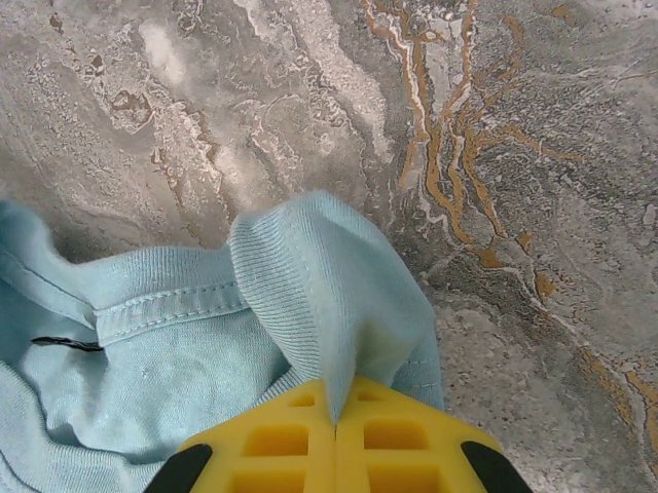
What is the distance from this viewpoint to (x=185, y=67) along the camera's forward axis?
0.487 ft

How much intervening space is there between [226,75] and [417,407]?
125 millimetres

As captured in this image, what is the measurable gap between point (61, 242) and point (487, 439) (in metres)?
0.17

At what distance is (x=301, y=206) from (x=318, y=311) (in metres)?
0.03

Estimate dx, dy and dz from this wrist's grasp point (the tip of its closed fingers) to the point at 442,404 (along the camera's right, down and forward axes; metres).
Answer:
(0.029, 0.007, 0.014)

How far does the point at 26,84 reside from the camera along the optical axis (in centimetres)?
17.8

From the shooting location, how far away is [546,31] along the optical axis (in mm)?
107

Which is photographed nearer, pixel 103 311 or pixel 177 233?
pixel 103 311

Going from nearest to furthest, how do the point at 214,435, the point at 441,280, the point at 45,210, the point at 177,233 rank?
1. the point at 214,435
2. the point at 441,280
3. the point at 177,233
4. the point at 45,210

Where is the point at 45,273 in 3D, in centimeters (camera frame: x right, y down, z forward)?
(-9.6, 0.9, 13.4)

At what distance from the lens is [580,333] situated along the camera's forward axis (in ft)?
0.33

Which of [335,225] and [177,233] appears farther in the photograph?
[177,233]

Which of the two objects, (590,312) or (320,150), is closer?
(590,312)

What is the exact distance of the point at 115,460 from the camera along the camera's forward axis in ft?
0.38

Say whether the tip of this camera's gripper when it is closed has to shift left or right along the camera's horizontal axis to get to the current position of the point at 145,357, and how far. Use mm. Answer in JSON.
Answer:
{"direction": "left", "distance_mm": 54}

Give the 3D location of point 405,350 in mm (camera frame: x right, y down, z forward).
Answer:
(17, 23, 90)

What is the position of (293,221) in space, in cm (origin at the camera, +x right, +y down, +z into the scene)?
(-0.8, -0.6, 9.2)

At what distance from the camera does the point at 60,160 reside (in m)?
0.17

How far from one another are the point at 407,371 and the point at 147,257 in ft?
0.25

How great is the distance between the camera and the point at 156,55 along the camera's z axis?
0.504 ft

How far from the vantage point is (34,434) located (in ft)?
0.41

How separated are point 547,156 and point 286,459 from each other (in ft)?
0.32

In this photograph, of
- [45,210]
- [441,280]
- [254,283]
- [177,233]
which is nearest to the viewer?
[254,283]

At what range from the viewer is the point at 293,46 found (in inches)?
5.26

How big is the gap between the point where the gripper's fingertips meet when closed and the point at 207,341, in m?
0.04

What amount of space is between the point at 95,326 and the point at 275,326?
77 mm

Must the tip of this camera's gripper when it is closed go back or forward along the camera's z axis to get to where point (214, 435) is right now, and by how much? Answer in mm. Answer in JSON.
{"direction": "back", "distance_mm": 26}
